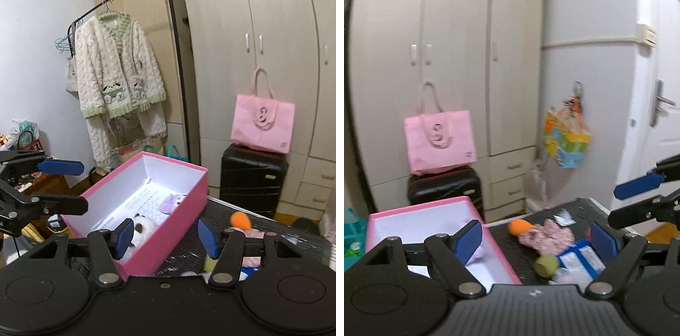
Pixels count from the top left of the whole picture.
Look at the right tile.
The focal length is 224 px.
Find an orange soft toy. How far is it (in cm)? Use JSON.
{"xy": [520, 227], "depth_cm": 47.5}
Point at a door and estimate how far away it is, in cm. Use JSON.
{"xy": [677, 113], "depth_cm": 100.5}
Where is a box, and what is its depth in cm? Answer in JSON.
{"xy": [417, 214], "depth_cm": 38.7}
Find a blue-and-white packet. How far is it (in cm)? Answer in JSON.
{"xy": [579, 262], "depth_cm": 40.8}
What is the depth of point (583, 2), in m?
0.865
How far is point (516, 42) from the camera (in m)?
1.088
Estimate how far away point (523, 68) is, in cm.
118.9
